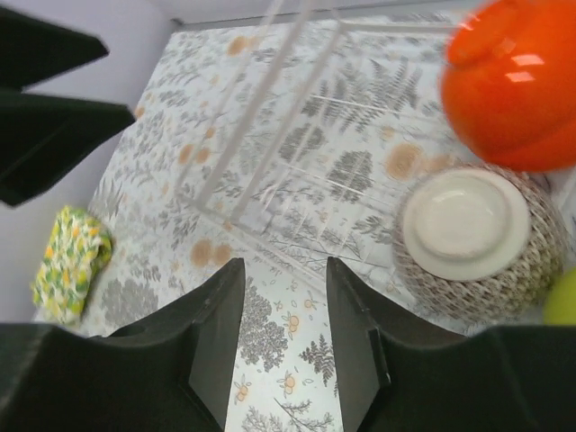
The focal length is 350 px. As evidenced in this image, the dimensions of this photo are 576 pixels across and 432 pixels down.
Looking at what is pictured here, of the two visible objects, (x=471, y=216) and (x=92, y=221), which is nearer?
(x=471, y=216)

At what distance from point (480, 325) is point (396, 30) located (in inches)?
13.43

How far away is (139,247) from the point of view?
57.2cm

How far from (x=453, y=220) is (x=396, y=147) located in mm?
174

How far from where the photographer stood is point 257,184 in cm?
46.7

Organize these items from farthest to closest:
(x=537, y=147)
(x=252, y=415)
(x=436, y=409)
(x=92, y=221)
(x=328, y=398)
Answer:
(x=92, y=221) → (x=252, y=415) → (x=328, y=398) → (x=537, y=147) → (x=436, y=409)

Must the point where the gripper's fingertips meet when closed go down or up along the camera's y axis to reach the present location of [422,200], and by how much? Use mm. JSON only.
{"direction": "up", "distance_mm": 32}

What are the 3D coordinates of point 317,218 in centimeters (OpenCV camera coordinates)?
(3.3, -0.2, 39.9)

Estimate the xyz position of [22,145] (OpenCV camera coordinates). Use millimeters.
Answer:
(-143, -40, 188)

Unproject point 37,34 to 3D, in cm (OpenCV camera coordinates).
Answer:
(-15.6, -11.5, 21.7)

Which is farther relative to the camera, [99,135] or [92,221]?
[92,221]

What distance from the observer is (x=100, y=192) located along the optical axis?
0.704 metres

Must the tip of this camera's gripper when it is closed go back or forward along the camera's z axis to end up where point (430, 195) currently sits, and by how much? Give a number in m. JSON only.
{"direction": "forward", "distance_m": 0.081}

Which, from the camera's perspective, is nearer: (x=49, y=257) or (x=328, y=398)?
(x=328, y=398)

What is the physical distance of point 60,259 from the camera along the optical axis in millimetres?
644

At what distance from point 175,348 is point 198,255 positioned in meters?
0.440

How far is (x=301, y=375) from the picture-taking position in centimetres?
35.2

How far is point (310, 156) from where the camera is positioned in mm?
432

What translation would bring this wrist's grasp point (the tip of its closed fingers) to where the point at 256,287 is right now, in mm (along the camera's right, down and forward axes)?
(-37, 60, 268)

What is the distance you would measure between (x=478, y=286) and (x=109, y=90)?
2.523 feet

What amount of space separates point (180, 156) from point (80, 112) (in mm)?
401

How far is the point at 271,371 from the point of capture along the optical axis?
37.3 cm

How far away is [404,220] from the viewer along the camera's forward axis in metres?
0.242

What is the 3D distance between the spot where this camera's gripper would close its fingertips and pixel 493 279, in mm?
135

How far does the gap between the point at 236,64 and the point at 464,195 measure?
47.7cm

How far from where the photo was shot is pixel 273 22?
0.561 meters

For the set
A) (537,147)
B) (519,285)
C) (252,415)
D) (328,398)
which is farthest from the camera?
(252,415)
